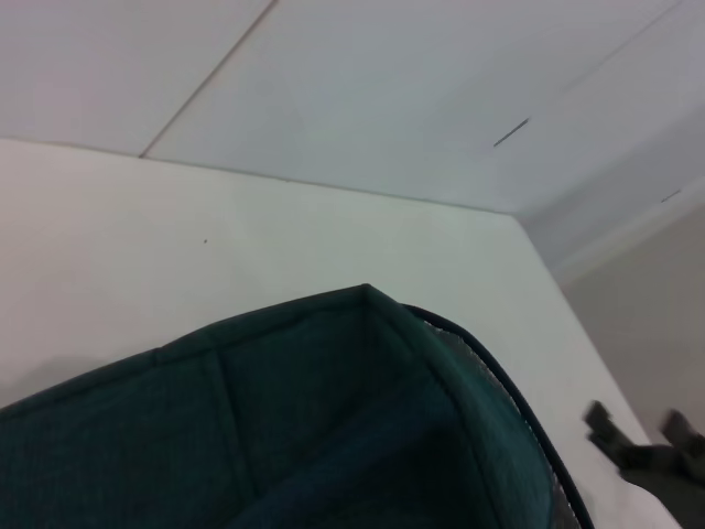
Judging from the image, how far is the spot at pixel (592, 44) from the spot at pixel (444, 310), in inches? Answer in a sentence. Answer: Measured point to point, the spot at pixel (592, 44) and the spot at pixel (444, 310) are 11.0 in apart.
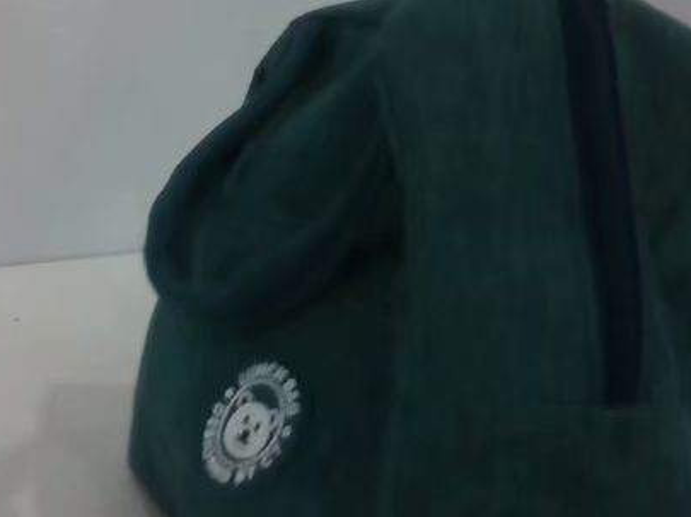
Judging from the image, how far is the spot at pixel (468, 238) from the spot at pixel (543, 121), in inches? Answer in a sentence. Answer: Measured point to point, the spot at pixel (468, 238) and the spot at pixel (543, 121) are 1.4 in apart.
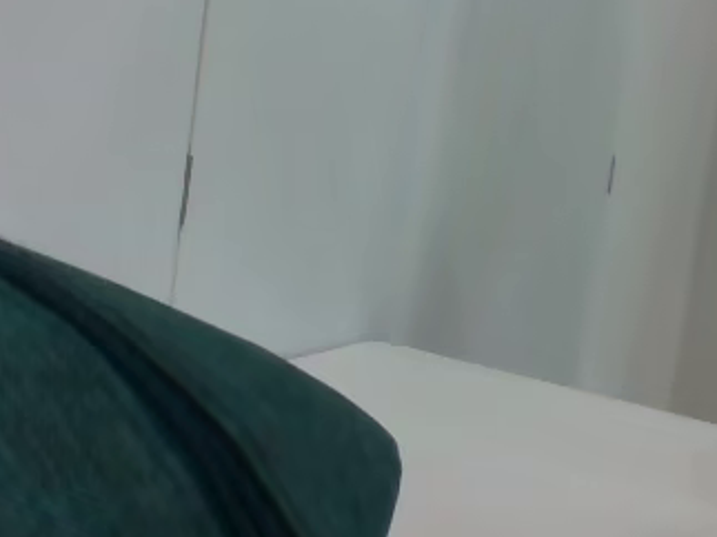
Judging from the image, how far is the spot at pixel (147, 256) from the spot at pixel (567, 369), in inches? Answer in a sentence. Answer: Measured point to point, the spot at pixel (147, 256) and the spot at pixel (567, 369) are 27.4 in apart.
